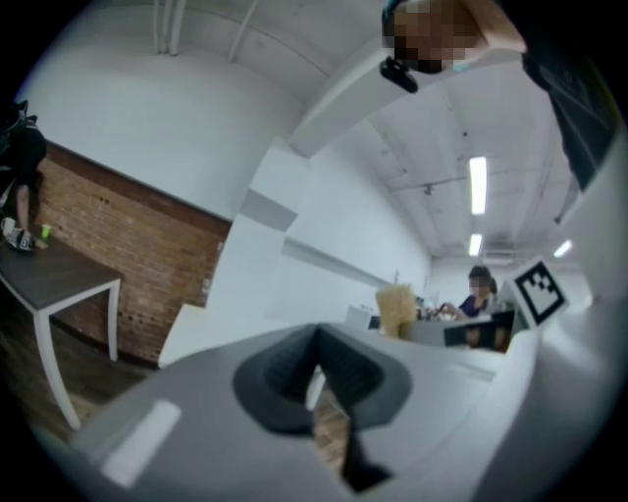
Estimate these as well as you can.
In terms of distance to the camera, which is greater: the spot at (443, 222) or the spot at (329, 180)? Answer in JSON. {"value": "spot at (443, 222)"}
the spot at (277, 276) or the spot at (416, 281) nearer to camera
Answer in JSON. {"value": "spot at (277, 276)"}
What distance separates the spot at (293, 137) from the camera in m? Answer in JSON. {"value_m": 0.9}
Report the depth value at the spot at (292, 257). In m, please. Answer in JSON. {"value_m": 1.4}
Distance of the spot at (409, 268) from the lens in m? Answer in JSON. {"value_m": 2.9}
How far from the spot at (409, 268) is the spot at (443, 222) in m? Answer in JSON. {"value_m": 1.5}
